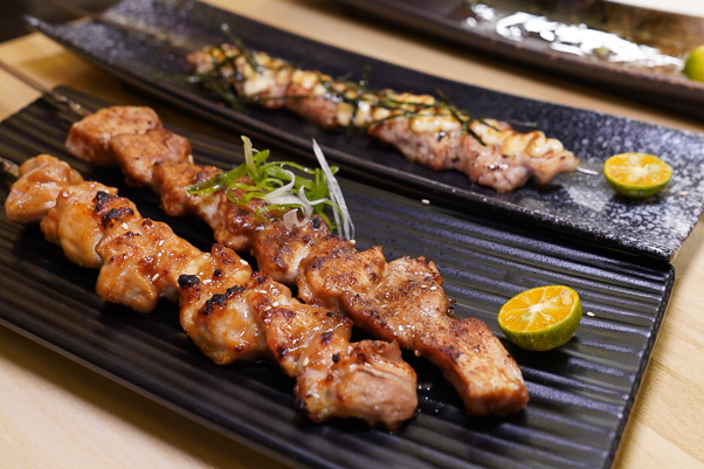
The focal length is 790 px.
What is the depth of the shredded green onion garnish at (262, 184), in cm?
37.4
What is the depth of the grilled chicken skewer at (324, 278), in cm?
33.3
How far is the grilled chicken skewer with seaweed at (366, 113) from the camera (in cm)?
44.6
